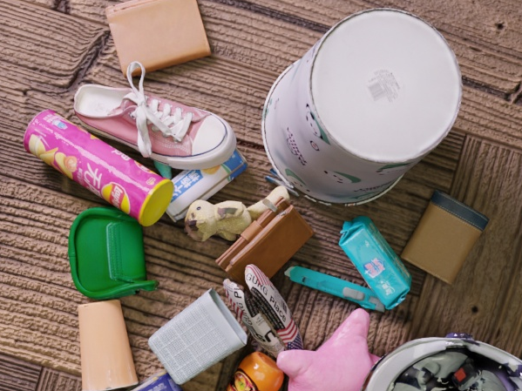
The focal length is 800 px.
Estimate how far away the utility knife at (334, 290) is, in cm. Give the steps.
Edges: (286, 270), (384, 306)
Physical span across the view ≈ 15.3 cm
Span in pixels = √((384 − 286)² + (306 − 270)²) = 104 px
Distance = focal length × physical span / span in pixels = 800 × 15.3 / 104 = 117.7 cm
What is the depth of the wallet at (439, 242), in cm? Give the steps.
Edges: (462, 203), (425, 272)
Physical span across the view ≈ 11.4 cm
Span in pixels = √((462 − 425)² + (272 − 203)²) = 78 px
Distance = focal length × physical span / span in pixels = 800 × 11.4 / 78 = 116.9 cm
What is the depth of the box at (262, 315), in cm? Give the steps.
Edges: (246, 265), (301, 349)
Physical span across the view ≈ 13.9 cm
Span in pixels = √((301 − 246)² + (349 − 265)²) = 100 px
Distance = focal length × physical span / span in pixels = 800 × 13.9 / 100 = 111.2 cm
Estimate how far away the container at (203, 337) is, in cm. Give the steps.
Edges: (162, 364), (232, 313)
Physical span across the view ≈ 12.2 cm
Span in pixels = √((232 − 162)² + (364 − 313)²) = 87 px
Distance = focal length × physical span / span in pixels = 800 × 12.2 / 87 = 112.2 cm
